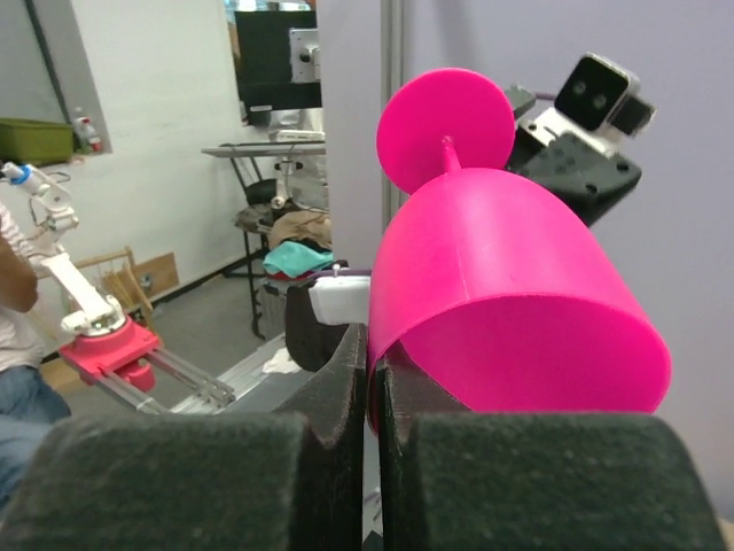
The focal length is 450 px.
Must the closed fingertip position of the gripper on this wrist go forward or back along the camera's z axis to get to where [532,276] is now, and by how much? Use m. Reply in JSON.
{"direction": "back", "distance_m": 0.051}

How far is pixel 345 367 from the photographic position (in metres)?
0.102

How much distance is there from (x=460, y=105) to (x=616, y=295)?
144mm

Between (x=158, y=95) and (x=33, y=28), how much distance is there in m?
0.571

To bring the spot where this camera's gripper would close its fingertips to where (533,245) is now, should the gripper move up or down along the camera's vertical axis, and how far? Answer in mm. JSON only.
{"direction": "up", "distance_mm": 25}

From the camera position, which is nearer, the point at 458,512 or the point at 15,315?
the point at 458,512

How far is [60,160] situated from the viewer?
83.74 inches

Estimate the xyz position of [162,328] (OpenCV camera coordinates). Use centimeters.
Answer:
(-121.7, 27.1, 256.5)

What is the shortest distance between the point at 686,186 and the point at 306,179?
1066mm

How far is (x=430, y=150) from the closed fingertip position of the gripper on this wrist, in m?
0.119

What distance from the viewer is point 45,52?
84.63 inches

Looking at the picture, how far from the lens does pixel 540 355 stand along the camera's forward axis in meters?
0.160

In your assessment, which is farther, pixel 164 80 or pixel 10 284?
pixel 164 80

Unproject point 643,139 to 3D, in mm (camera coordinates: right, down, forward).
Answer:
(342, -180, 566)

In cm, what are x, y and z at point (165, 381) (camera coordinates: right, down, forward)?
(-49.7, 23.8, 106.5)

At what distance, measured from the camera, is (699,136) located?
0.532 metres

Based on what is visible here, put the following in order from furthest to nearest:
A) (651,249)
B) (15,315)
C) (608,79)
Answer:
(15,315) > (651,249) > (608,79)

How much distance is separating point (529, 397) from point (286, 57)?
113.8cm

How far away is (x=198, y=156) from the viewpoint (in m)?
2.753

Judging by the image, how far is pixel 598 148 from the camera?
30.5cm

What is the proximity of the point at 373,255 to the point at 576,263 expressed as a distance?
37.85 inches

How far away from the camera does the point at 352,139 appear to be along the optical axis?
3.264 feet

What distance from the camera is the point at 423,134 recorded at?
0.225 metres

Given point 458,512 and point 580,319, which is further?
point 580,319

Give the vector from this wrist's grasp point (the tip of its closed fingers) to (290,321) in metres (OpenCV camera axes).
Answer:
(-0.104, 0.035, 0.414)

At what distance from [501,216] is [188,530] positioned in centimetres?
10.6

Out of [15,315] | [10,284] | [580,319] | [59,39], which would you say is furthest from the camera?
[59,39]
